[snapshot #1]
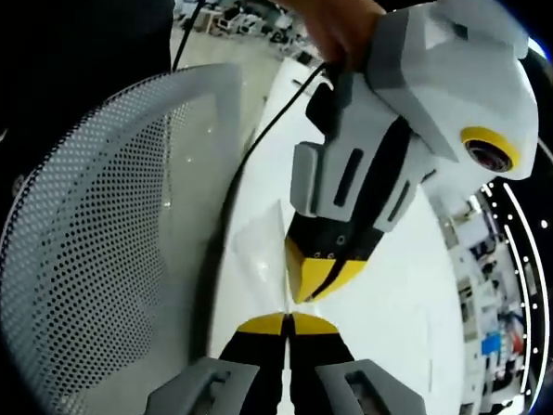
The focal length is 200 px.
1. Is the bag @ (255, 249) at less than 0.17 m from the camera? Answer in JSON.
{"value": false}
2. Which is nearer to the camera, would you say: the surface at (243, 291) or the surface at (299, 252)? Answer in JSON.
{"value": "surface at (299, 252)"}
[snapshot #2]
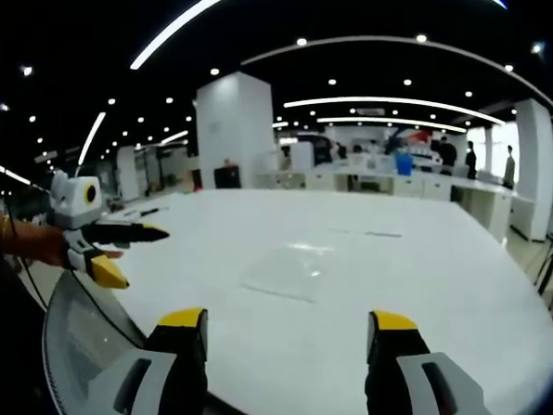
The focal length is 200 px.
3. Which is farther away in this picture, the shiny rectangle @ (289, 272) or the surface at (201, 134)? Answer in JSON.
{"value": "surface at (201, 134)"}
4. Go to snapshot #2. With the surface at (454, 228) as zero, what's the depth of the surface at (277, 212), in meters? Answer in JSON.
{"value_m": 0.348}
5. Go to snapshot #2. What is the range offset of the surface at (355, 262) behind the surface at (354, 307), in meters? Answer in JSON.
{"value_m": 0.142}
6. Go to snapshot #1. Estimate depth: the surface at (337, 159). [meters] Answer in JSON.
{"value_m": 0.078}
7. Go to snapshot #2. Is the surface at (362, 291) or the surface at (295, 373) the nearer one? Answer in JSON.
{"value": "surface at (295, 373)"}
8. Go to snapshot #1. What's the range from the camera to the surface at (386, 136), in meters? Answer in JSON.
{"value_m": 0.093}
